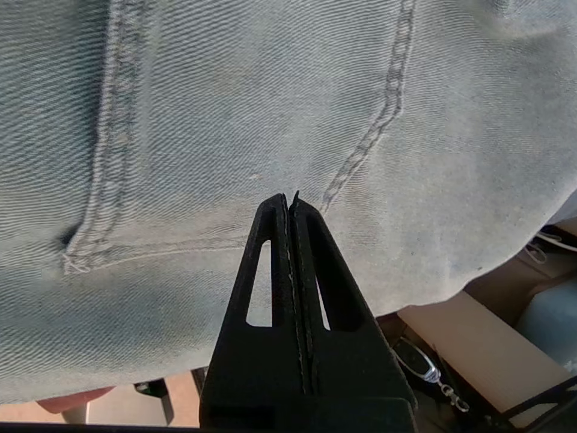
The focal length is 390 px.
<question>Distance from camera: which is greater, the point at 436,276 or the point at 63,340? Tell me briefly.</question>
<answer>Looks like the point at 436,276.</answer>
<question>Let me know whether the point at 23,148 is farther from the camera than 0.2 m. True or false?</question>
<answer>False.</answer>
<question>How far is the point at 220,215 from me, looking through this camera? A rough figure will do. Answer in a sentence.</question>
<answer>That's 0.15 m.</answer>
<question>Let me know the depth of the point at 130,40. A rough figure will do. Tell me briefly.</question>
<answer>Maybe 0.10 m.</answer>
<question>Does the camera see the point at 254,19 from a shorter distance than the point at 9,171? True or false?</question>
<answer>False.</answer>
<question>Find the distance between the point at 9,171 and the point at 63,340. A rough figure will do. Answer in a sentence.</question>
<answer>That's roughly 0.07 m.</answer>
